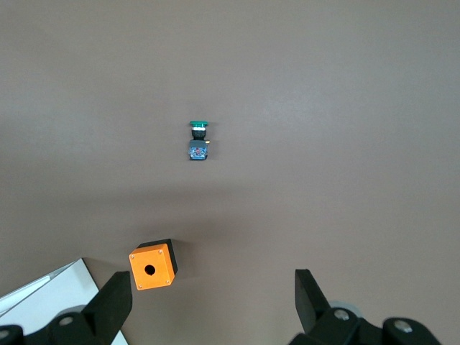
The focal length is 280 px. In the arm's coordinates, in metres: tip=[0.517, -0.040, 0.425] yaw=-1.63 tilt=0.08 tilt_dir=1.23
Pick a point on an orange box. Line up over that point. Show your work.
Orange box: at (154, 265)
Going straight down, the gripper lands at: (239, 182)
Offset right in the picture ≈ -0.172 m
Offset up in the picture ≈ -0.159 m
Picture right, in the arm's axes = (cos(yaw), sin(yaw)) = (cos(-1.63), sin(-1.63)) = (-0.059, -0.998)
Picture up, in the arm's axes = (-sin(yaw), cos(yaw)) = (0.998, -0.059)
Move = offset right * picture right + offset up * picture up = -0.172 * (-0.059, -0.998) + (-0.159) * (0.998, -0.059) = (-0.149, 0.181) m
New position = tip + move = (0.517, -0.040) + (-0.149, 0.181) = (0.368, 0.141) m
Length of the move = sqrt((-0.149)^2 + 0.181^2) = 0.234 m
Already lined up (within 0.02 m)? 0.234 >= 0.02, so no
